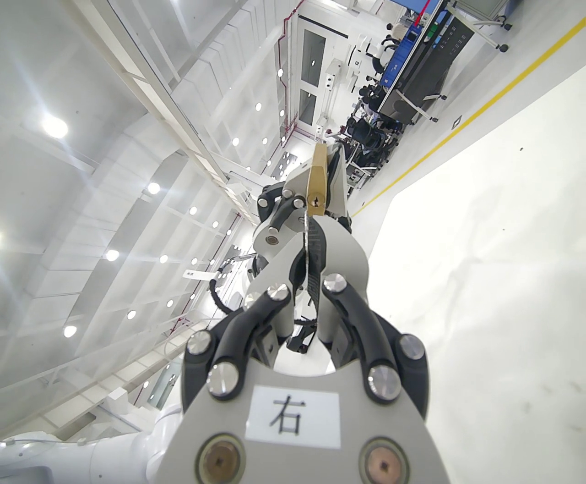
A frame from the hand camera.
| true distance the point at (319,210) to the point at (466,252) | 27.8 centimeters |
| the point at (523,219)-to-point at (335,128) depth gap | 660.1 centimeters |
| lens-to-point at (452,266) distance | 32.5 centimeters |
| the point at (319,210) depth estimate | 16.9 centimeters |
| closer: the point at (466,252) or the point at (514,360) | the point at (514,360) |
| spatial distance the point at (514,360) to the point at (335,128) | 749.8 centimeters |
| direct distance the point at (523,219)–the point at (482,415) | 22.2 centimeters |
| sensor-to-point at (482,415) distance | 18.8 centimeters |
